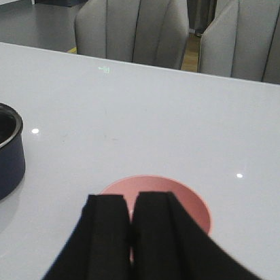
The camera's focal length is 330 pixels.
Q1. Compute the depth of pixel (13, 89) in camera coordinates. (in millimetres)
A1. 765

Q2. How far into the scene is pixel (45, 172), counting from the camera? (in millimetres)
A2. 516

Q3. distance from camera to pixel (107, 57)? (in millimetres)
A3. 1425

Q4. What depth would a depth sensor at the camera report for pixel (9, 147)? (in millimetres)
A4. 427

